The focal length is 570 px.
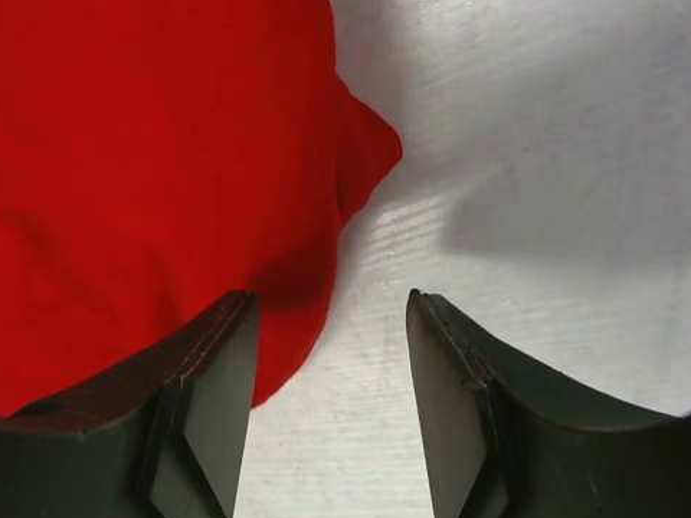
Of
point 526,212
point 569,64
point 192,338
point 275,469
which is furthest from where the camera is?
point 275,469

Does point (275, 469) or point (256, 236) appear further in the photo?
point (275, 469)

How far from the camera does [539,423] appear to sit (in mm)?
61

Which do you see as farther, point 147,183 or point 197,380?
point 147,183

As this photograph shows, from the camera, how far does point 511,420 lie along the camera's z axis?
70 millimetres

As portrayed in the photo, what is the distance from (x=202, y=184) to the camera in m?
0.158

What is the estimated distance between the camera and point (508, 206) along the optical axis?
15.2 cm

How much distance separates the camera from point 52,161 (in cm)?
17.5

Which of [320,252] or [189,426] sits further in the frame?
[320,252]

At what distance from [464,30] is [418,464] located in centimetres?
15.3

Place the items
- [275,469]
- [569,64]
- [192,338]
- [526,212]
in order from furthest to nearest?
[275,469]
[526,212]
[569,64]
[192,338]

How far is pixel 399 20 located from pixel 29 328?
182 mm

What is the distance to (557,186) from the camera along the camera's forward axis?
0.478 ft

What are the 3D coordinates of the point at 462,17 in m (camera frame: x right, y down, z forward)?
(0.028, -0.057, 0.132)

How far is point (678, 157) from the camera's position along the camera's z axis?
134 millimetres

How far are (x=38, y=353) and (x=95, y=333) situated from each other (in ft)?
0.135

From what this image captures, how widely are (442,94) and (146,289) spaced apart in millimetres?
114

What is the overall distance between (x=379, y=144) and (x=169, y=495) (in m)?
0.102

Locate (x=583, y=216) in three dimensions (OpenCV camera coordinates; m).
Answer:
(0.062, -0.011, 0.148)

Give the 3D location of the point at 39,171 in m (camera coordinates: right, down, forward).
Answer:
(-0.099, -0.028, 0.178)

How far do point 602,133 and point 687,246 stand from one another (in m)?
0.037

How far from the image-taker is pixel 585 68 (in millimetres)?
130

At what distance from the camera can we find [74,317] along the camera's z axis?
205 mm
